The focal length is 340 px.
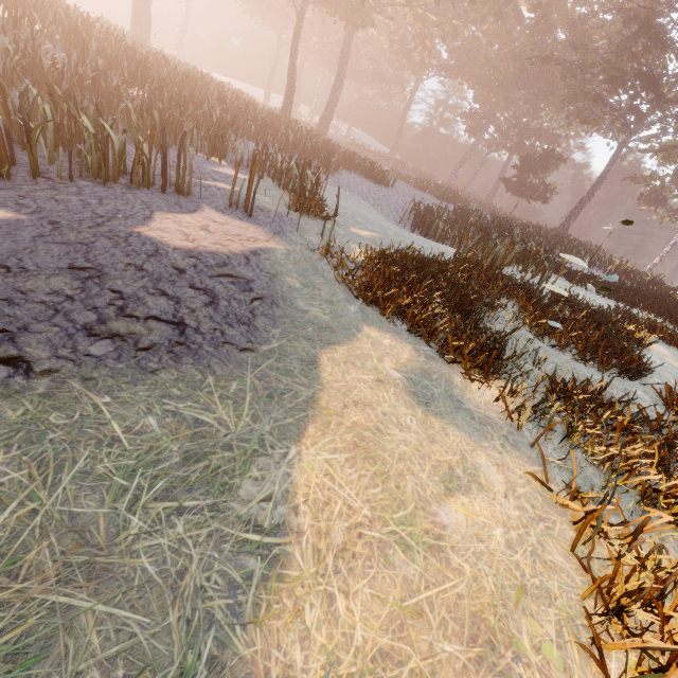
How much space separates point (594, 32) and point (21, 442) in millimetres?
62241

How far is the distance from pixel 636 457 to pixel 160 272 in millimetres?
5957

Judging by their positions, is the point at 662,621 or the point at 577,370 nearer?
the point at 662,621

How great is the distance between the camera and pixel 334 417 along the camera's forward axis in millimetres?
3061

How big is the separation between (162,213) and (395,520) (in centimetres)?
616

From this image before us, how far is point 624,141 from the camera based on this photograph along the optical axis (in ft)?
99.0

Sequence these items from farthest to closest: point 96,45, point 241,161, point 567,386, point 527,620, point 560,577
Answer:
point 96,45, point 241,161, point 567,386, point 560,577, point 527,620

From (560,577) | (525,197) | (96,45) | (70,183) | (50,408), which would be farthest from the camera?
(525,197)

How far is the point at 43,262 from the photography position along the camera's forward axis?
12.0 ft

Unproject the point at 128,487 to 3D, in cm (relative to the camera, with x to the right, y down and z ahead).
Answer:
(-124, 88, 201)

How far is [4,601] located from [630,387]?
8284mm

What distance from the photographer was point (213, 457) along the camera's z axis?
2.35 m

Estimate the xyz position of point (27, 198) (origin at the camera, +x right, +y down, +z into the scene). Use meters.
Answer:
(-4.43, -1.99, 4.81)

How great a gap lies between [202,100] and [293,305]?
50.5 feet

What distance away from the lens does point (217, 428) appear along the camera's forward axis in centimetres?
256

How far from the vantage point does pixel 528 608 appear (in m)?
2.18

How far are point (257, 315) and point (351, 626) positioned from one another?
3.13 m

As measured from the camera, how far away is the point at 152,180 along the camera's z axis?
7.53 meters

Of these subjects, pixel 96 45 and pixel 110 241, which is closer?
pixel 110 241

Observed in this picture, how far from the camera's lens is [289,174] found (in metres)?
11.3

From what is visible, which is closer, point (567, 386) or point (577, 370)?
point (567, 386)

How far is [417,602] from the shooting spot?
1.99 meters

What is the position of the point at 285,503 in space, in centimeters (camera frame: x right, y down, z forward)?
(-35, 108, 223)
